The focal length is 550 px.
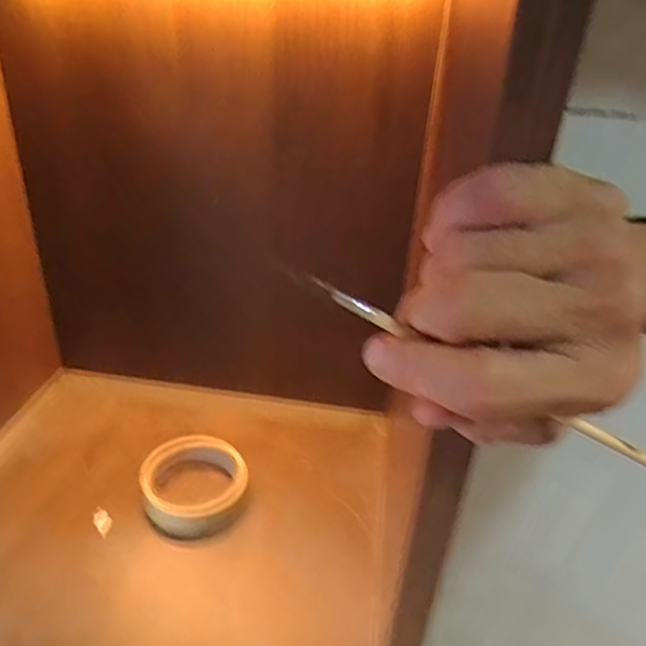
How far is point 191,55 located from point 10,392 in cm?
39.8

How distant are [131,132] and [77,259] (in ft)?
0.533

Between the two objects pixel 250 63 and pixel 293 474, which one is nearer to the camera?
pixel 250 63

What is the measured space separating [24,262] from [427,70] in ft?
1.482

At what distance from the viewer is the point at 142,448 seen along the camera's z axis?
1.903 ft

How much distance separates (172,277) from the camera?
61.9cm

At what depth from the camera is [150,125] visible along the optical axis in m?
0.530

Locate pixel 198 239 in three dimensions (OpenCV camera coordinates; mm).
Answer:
(-133, -89, 592)

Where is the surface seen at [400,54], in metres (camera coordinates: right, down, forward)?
(0.065, -0.224, 0.462)

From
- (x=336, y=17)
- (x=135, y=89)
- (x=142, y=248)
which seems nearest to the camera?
(x=336, y=17)

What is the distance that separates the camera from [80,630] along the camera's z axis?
418mm

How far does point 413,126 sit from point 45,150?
36.5cm

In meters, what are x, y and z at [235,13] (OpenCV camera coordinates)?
(-0.073, -0.259, 0.464)

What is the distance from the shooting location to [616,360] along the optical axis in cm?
17.1

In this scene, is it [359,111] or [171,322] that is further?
[171,322]

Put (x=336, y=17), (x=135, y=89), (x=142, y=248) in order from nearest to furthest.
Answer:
(x=336, y=17)
(x=135, y=89)
(x=142, y=248)

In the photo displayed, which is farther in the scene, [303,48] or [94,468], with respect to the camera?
[94,468]

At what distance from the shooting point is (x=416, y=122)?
493mm

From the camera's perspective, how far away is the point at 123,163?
55.6 cm

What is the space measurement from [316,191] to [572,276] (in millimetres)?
405

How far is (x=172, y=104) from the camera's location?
0.515 m

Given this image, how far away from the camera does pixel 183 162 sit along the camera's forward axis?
548 millimetres
